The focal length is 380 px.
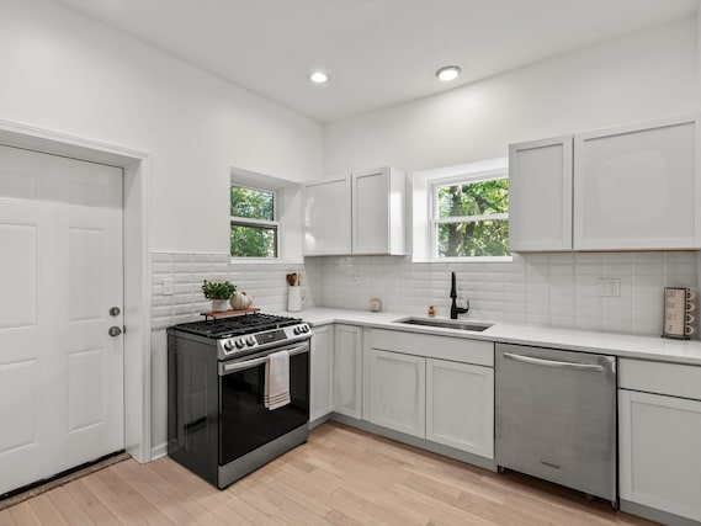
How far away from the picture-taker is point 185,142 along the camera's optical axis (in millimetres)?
2861

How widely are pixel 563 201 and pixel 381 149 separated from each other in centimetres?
178

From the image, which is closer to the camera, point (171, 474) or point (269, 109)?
point (171, 474)

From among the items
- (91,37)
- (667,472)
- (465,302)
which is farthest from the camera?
(465,302)

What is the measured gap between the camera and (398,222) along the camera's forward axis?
348 cm

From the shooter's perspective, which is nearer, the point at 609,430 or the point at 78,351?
the point at 609,430

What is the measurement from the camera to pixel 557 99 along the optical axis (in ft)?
9.29

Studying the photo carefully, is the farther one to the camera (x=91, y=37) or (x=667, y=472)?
(x=91, y=37)

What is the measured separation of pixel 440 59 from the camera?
2868 mm

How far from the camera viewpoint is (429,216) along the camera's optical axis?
367cm

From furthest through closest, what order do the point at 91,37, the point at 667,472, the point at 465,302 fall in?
the point at 465,302, the point at 91,37, the point at 667,472

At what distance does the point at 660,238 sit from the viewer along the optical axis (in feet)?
7.39

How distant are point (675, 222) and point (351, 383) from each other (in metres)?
2.39

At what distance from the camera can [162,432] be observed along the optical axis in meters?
2.70

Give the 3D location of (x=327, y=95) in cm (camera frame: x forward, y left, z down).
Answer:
(349, 21, -152)

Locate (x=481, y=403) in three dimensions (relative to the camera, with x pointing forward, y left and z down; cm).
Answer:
(254, -85, 92)

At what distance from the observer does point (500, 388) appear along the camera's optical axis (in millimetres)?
2448

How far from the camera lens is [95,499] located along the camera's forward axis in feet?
7.18

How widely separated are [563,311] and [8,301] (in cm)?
358

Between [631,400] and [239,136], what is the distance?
10.7ft

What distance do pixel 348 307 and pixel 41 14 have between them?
3.12 metres

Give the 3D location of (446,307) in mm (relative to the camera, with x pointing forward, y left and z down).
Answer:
(3345, -829, 384)

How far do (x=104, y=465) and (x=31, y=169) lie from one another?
1954 millimetres
